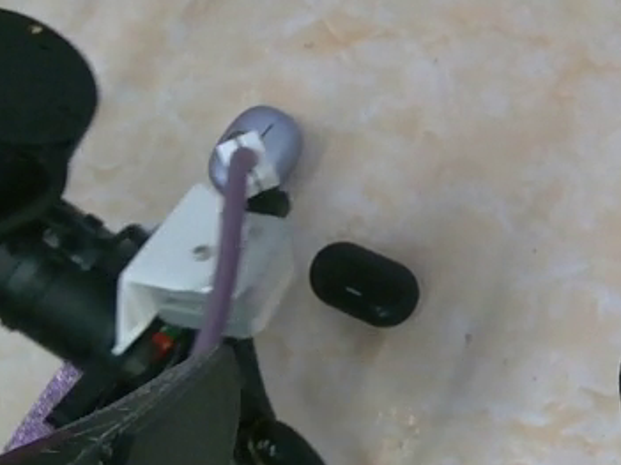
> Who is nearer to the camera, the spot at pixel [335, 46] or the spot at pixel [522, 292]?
the spot at pixel [522, 292]
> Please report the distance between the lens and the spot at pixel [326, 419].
17.7 inches
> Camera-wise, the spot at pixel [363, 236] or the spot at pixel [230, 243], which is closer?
the spot at pixel [230, 243]
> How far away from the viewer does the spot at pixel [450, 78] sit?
19.1 inches
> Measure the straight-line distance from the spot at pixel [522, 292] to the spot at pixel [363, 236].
4.1 inches
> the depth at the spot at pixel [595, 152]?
17.5 inches
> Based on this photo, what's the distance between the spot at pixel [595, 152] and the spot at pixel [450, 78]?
4.1 inches
